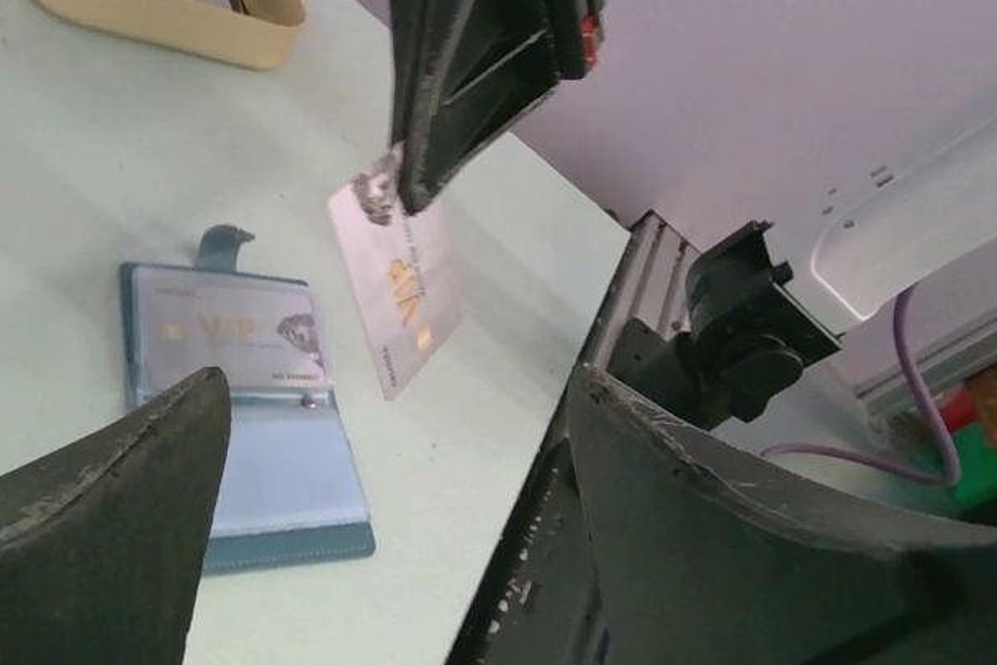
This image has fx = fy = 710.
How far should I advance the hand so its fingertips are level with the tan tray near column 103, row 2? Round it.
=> 34 cm.
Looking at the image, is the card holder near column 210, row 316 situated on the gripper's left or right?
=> Left.
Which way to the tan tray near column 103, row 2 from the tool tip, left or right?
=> Left.
